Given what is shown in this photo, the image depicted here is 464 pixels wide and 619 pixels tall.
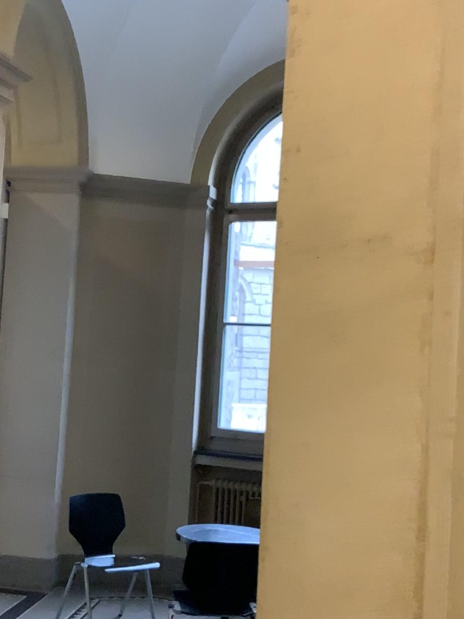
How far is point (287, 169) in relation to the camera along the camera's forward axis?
9.01 feet

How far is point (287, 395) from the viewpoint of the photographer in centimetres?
266

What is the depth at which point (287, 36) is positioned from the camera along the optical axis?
2.83 metres

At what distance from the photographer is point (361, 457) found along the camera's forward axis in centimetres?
250

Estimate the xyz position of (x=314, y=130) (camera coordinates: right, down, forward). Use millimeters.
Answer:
(265, -576, 2712)

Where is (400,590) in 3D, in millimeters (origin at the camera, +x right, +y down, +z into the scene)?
(474, 793, 2381)

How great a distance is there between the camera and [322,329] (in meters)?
2.62

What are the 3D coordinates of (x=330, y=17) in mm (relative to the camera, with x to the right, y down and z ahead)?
(316, -944, 2732)

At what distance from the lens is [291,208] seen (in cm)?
273

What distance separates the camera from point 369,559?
2450 mm

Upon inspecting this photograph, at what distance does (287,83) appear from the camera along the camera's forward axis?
279 cm

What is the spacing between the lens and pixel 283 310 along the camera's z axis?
269 cm
